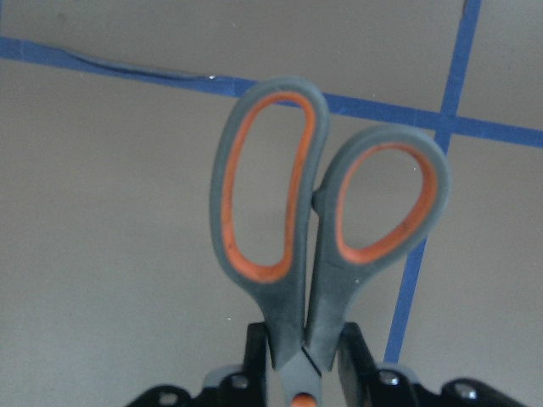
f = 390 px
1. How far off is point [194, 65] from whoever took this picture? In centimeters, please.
19.9 centimeters
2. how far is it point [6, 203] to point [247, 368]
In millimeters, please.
159 millimeters
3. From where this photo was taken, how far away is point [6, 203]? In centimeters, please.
20.1 centimeters
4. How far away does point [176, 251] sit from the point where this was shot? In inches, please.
8.5 inches
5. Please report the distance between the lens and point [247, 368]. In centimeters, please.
12.2 centimeters
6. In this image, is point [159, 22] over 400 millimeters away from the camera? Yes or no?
no
